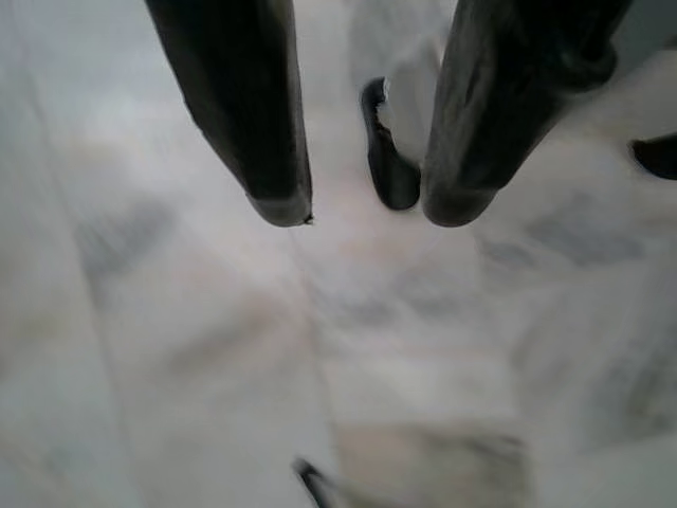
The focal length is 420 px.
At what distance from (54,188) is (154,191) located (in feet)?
0.495

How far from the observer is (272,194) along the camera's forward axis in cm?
8.0

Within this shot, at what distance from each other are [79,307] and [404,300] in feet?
1.657

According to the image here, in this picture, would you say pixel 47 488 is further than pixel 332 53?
Yes

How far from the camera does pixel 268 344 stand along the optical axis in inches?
25.93

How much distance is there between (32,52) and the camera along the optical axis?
0.616 metres

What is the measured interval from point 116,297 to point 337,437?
1.349ft

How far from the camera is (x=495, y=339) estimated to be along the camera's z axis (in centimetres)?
67.1

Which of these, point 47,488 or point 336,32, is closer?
point 336,32

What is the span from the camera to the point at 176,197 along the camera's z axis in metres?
0.635

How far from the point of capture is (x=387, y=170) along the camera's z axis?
0.625 metres

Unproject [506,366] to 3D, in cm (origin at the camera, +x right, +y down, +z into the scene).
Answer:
(27.3, 17.5, 67.8)

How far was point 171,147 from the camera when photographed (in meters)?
0.630

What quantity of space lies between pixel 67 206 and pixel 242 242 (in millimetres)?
270

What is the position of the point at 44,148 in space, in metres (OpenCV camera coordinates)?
(-0.437, -0.164, 0.625)

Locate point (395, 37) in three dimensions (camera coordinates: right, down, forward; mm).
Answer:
(86, -328, 623)

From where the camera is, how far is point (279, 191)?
8.0 cm

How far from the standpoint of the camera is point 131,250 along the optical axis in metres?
0.640

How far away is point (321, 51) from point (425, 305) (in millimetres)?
415

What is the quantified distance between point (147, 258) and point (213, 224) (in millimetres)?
114
